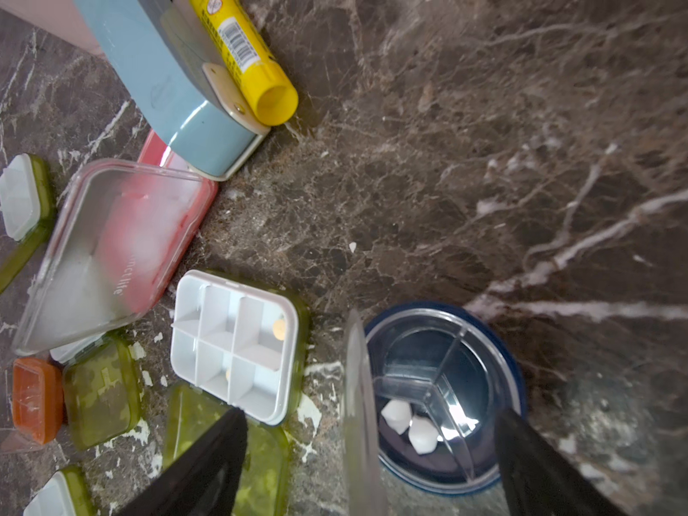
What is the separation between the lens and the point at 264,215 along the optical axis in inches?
7.12

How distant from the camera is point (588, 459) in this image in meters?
0.104

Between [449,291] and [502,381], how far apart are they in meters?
0.039

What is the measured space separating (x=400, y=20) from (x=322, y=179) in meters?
0.081

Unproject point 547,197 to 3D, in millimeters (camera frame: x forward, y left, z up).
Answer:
(110, -82, 23)

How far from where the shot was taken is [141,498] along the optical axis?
0.065 m

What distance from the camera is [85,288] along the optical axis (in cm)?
15.8

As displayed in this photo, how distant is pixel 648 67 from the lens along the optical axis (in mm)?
95

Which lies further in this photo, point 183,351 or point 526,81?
point 183,351

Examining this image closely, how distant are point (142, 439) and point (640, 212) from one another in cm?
34.0

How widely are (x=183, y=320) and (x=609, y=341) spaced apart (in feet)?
0.735

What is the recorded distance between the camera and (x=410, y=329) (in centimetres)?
12.3

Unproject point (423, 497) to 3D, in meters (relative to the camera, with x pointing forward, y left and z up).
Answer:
(0.135, -0.038, -0.107)

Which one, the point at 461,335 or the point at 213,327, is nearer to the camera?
the point at 461,335

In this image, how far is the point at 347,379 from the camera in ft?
0.486

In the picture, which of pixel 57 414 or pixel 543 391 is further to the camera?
pixel 57 414

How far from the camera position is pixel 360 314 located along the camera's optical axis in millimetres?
150

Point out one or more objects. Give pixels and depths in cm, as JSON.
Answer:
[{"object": "round dark-blue pillbox", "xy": [445, 398], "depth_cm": 11.9}, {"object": "orange pillbox", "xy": [35, 398], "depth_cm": 30.2}]
